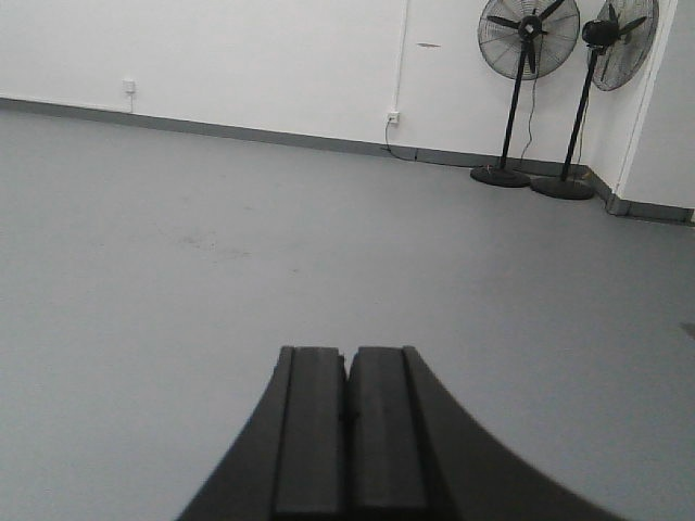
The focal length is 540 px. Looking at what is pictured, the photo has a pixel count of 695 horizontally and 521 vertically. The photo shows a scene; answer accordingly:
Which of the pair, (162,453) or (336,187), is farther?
(336,187)

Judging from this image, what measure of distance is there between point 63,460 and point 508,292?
5.361ft

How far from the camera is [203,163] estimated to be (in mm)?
3524

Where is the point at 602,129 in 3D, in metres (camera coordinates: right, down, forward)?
(1.698, -0.752, 3.598)

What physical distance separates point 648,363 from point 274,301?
1.293m

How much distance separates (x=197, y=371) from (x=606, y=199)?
9.196 ft

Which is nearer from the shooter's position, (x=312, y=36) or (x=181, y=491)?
(x=181, y=491)

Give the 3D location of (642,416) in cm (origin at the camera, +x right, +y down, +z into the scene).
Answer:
(84.4, 49.7, 154.7)

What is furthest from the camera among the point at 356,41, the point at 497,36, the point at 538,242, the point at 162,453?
the point at 356,41

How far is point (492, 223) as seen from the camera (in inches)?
113.92

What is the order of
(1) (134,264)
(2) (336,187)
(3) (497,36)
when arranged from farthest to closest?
1. (3) (497,36)
2. (2) (336,187)
3. (1) (134,264)

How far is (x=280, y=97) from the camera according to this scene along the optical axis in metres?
4.031

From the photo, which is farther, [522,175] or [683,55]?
[522,175]

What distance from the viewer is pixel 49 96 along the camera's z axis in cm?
437.1

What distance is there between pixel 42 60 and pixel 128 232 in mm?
2699

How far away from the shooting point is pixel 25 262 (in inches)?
83.17

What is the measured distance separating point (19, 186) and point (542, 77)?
3239 millimetres

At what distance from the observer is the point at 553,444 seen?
141.4cm

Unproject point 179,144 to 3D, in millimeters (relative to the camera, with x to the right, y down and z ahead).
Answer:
(-1207, -709, 3907)

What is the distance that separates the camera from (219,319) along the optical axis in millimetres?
1835

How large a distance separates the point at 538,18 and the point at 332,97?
1.457 meters

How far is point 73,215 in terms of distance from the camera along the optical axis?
2.564m

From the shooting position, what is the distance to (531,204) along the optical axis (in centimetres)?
322.9
